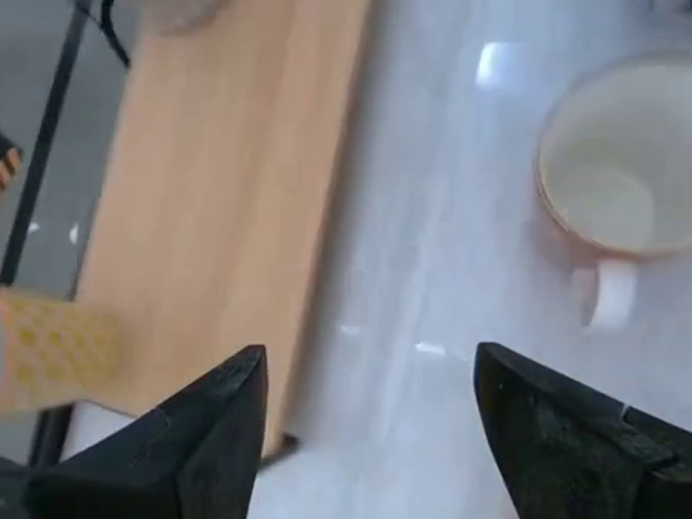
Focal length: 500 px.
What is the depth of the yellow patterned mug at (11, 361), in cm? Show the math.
True span ≈ 6.8 cm
Opposite edges: (1, 411), (25, 294)
Span in the image = √((25 - 1)² + (411 - 294)²) = 119 px
Depth = focal length · true span / span in the image = 500 · 6.8 / 119 = 28.6 cm
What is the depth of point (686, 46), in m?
0.328
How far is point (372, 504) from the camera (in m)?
0.352
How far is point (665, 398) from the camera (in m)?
0.307
